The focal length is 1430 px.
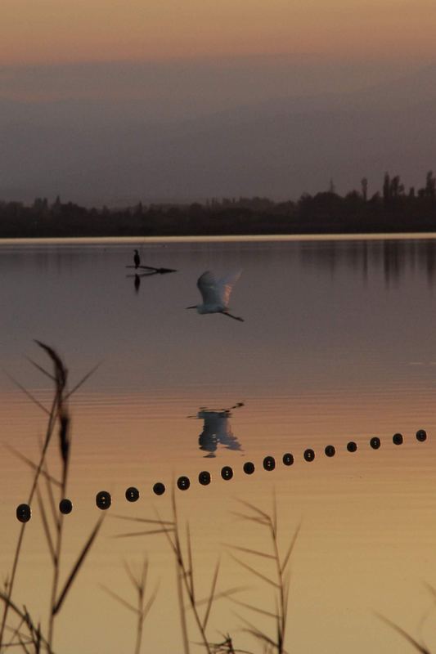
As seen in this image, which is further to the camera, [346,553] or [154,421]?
[154,421]

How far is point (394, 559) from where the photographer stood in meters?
15.3

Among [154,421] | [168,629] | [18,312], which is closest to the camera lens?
[168,629]

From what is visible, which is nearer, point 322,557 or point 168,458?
point 322,557

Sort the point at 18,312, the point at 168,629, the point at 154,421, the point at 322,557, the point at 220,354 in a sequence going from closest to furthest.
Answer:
1. the point at 168,629
2. the point at 322,557
3. the point at 154,421
4. the point at 220,354
5. the point at 18,312

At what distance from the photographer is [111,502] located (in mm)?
18641

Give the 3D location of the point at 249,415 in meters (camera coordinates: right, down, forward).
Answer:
(0.61, 1.76, 28.36)

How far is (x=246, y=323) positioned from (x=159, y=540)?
4261cm

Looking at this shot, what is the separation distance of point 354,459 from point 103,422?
19.8ft

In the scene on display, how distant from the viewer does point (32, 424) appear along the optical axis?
2642 cm

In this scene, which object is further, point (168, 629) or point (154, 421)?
point (154, 421)

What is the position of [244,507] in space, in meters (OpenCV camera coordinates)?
(0.35, 2.33, 18.53)

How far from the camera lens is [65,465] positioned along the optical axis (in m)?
5.88

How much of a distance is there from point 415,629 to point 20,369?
26.4m

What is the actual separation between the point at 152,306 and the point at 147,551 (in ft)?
189

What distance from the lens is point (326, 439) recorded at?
24203mm

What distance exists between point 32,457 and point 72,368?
17.4m

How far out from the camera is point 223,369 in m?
38.8

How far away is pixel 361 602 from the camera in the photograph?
44.7 feet

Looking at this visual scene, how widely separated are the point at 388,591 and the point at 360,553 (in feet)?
5.13

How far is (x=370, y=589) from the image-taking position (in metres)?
14.1

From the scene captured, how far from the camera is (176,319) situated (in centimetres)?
6275

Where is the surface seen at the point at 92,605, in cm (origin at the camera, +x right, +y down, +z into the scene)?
(-119, 266, 1368)
